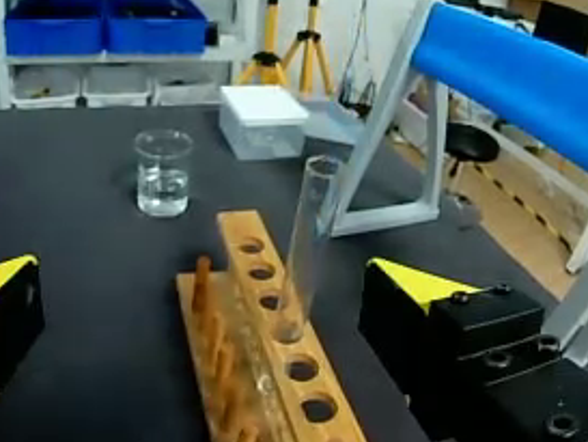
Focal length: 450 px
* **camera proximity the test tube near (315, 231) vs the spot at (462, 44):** the test tube near (315, 231)
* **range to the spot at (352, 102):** 288.3 centimeters
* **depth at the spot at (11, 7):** 161.8 centimeters
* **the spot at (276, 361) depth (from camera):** 26.9 centimeters
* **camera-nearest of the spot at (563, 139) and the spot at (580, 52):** the spot at (563, 139)
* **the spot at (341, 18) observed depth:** 251.5 centimeters
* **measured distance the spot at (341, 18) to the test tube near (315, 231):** 258.8 centimeters
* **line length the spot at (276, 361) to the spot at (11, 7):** 212.1 centimeters
